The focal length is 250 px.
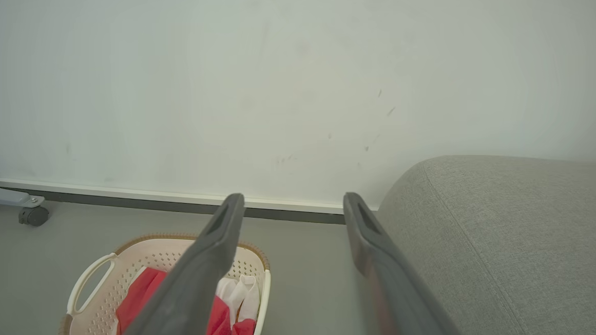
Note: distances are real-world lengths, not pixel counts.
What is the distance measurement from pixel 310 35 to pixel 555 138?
2.000 feet

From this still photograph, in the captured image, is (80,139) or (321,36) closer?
(321,36)

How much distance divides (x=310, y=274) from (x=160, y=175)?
472 mm

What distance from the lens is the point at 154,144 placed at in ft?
2.032

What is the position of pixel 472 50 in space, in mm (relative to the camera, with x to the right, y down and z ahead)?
(331, -224, 476)

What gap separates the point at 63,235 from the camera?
2.055ft

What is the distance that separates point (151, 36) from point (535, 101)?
799mm

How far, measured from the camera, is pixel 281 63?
51.1 centimetres

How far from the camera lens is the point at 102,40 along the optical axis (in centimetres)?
50.3

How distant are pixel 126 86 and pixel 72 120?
0.187 meters

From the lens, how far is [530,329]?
0.173m

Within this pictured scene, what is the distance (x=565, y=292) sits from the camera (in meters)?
0.183

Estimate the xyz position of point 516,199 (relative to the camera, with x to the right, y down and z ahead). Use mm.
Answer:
(271, 39, 290)

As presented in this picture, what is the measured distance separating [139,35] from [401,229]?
602mm

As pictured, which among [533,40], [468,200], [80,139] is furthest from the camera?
[80,139]

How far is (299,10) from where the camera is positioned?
0.465 meters

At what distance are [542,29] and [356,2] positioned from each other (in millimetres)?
354

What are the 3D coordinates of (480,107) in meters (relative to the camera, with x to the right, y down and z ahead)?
(0.393, -0.129, 0.529)

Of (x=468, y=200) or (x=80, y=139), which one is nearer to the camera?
(x=468, y=200)

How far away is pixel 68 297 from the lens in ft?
1.606

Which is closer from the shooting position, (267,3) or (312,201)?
(267,3)

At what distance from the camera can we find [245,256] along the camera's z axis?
18.51 inches

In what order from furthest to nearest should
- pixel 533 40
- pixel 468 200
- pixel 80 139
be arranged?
1. pixel 80 139
2. pixel 533 40
3. pixel 468 200
